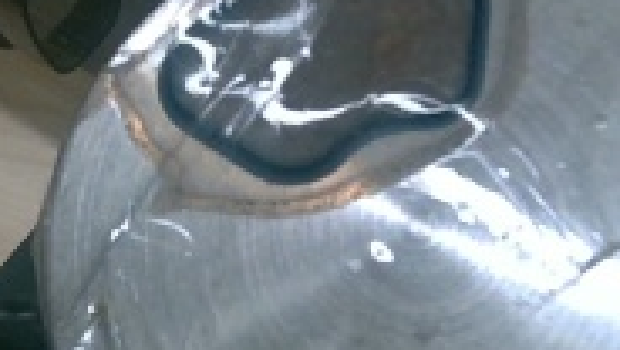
The round metal-lidded jar @ x=416, y=243 — depth? (Unit: centimetres) Answer: 7.2 centimetres from the camera.
Work out how far the spot at pixel x=564, y=173 is from the camera's viewpoint. (Unit: centimetres) Answer: Looks like 7.4 centimetres.
Distance between the round metal-lidded jar @ x=416, y=243 and the spot at pixel x=564, y=173 please
(Unit: centimetres) Answer: roughly 1.7 centimetres
I want to know how far the spot at pixel x=429, y=260 is from the camera. (Unit: centimetres) Answer: The depth is 7.1 centimetres.
Report the depth value at the spot at pixel x=210, y=139. (Unit: centimetres) Answer: 7.6 centimetres, roughly.
Work out how far the spot at pixel x=571, y=334 is from the camera's viewpoint. (Unit: centimetres) Answer: 6.9 centimetres or so.
So how far away from us is the spot at pixel x=449, y=334 in this picture? (Unit: centimetres) Answer: Maybe 6.9 centimetres.
